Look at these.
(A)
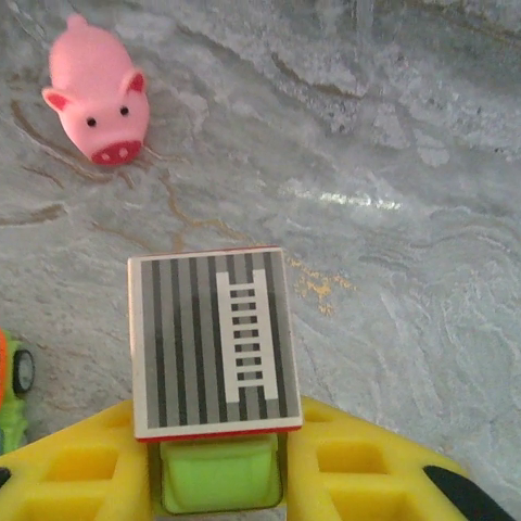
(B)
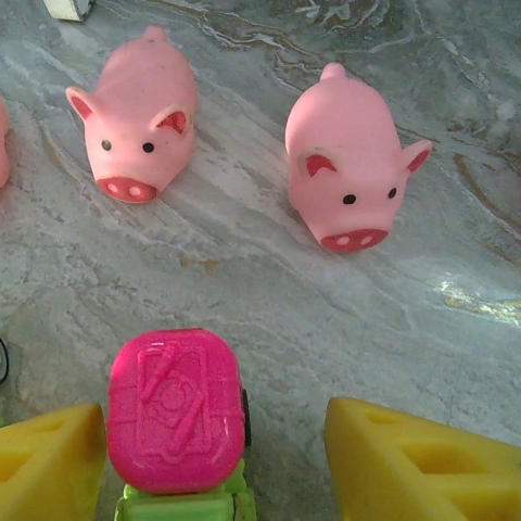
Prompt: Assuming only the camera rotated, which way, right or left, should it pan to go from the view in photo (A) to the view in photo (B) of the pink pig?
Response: left

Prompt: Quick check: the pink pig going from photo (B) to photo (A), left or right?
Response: left

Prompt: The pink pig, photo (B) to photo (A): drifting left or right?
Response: left

